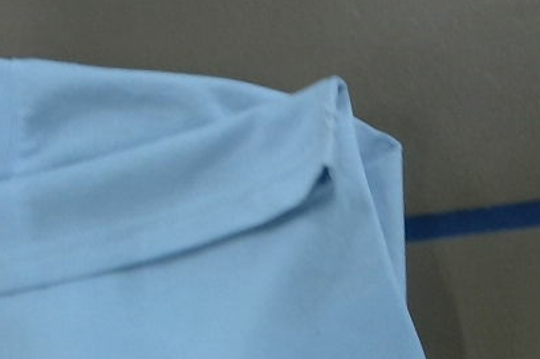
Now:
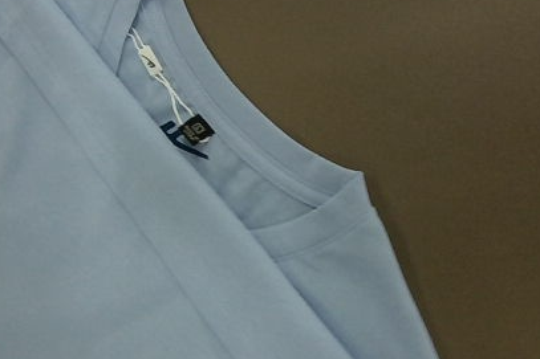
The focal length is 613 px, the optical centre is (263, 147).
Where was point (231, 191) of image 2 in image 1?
out of view
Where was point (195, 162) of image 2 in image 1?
out of view
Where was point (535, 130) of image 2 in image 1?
out of view
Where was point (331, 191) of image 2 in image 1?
out of view
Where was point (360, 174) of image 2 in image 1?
out of view
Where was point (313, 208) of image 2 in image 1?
out of view
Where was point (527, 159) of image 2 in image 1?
out of view
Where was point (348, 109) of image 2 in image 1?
out of view
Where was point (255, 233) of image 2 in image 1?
out of view
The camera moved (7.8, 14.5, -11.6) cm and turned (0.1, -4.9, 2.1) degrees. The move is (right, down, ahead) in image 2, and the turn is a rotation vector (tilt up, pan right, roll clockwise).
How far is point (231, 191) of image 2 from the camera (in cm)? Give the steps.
Same point in image 1: out of view, so can't triangulate
Depth by eye ≈ 32.7 cm
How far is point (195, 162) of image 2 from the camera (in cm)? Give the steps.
Same point in image 1: out of view, so can't triangulate
Depth by eye ≈ 33.5 cm
